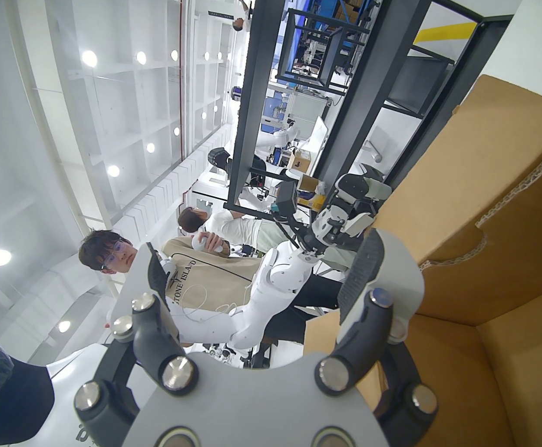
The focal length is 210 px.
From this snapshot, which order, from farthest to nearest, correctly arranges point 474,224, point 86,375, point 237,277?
point 237,277
point 86,375
point 474,224

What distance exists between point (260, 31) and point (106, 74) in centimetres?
464.1

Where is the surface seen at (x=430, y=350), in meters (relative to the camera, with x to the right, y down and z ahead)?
(0.173, 0.139, 0.223)

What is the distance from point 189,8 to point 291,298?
20.752 feet

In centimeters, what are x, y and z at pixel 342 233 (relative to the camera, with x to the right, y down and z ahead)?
(12.0, 2.2, 35.8)

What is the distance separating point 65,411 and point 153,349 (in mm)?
442

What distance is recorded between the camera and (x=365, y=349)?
66mm

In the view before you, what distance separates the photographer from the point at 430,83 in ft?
4.214

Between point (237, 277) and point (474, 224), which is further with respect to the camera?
point (237, 277)

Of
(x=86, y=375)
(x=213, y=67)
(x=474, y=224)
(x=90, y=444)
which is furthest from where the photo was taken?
(x=213, y=67)

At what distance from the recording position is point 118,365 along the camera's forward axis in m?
0.067

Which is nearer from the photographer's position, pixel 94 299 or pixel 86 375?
pixel 86 375

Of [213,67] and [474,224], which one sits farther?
[213,67]

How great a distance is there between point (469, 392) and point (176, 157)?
255.25 inches

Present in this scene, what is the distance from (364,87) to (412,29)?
0.199 m

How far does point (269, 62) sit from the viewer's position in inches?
24.35

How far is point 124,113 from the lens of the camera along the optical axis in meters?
4.011

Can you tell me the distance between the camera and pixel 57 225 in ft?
10.461

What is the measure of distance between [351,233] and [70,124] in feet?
13.641

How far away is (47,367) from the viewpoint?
0.363m

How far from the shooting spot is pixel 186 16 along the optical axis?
423.4 centimetres

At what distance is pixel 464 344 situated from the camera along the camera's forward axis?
236mm

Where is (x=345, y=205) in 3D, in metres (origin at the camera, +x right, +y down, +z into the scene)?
(0.141, -0.030, 0.403)
